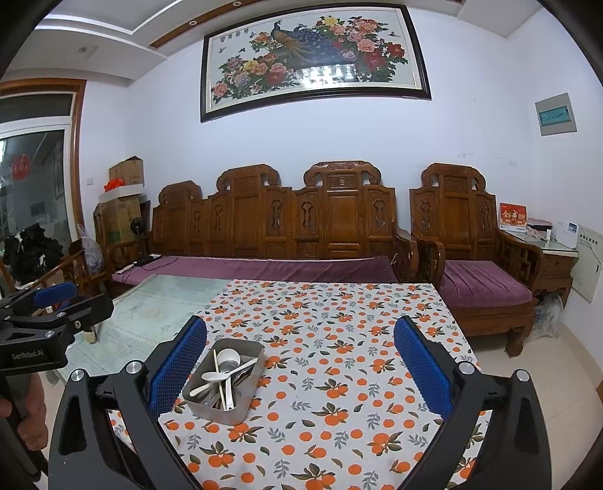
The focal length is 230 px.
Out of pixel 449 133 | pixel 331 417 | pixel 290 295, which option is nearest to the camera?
pixel 331 417

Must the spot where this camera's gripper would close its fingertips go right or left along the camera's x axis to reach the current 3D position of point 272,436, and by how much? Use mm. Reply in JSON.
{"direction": "left", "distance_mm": 49}

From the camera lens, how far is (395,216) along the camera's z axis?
4.667ft

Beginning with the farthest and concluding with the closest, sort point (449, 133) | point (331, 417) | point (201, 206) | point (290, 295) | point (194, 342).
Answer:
1. point (201, 206)
2. point (449, 133)
3. point (290, 295)
4. point (331, 417)
5. point (194, 342)

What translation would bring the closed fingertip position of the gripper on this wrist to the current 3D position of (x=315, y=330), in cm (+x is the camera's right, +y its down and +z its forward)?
(4.2, 17.6, 49.9)

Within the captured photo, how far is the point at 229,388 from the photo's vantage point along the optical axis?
39.7cm

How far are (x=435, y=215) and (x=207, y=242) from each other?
5.608 feet

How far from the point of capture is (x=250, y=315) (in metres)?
0.724

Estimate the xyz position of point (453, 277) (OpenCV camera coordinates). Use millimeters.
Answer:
(791, 121, 1006)

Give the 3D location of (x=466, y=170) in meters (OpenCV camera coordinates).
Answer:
(1.157, -0.587, 1.233)

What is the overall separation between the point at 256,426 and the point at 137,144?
270.8 centimetres

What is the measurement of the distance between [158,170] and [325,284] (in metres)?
1.984

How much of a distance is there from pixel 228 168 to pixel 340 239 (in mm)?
1023

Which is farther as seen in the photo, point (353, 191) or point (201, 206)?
point (201, 206)

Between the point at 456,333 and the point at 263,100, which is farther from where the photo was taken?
the point at 263,100

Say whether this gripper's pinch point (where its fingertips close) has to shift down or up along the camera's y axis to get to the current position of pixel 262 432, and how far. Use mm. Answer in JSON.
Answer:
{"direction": "down", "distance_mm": 281}

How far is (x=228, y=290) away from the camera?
2.973 feet

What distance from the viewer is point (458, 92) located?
1088mm

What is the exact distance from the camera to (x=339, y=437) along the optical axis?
30.5cm

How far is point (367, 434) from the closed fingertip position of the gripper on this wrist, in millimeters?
344

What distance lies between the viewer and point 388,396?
378 millimetres

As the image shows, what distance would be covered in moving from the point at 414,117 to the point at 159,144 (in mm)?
2227

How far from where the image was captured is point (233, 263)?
155.1 cm

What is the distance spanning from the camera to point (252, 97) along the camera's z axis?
1463 millimetres

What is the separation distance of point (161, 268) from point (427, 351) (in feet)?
6.062

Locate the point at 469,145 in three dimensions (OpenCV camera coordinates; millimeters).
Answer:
(1212, -779, 1197)

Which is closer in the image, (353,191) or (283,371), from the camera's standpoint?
(283,371)
